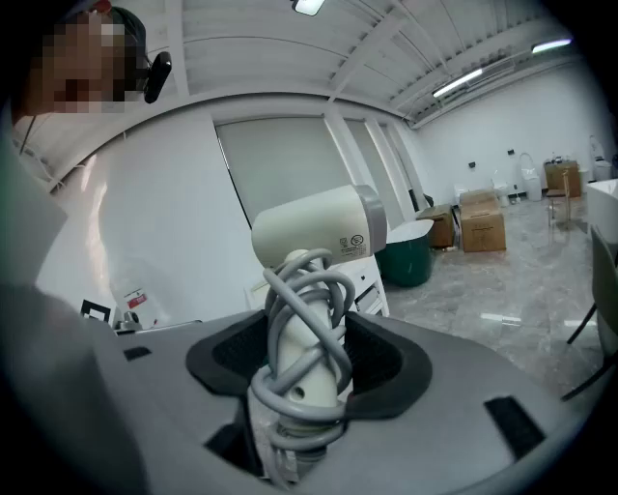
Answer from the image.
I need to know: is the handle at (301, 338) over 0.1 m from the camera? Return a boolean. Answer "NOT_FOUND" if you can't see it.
false
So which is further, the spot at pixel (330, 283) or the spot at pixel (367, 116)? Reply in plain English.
The spot at pixel (367, 116) sits farther back.
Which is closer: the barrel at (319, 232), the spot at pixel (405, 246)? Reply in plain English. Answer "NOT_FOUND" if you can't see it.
The barrel at (319, 232), I think.
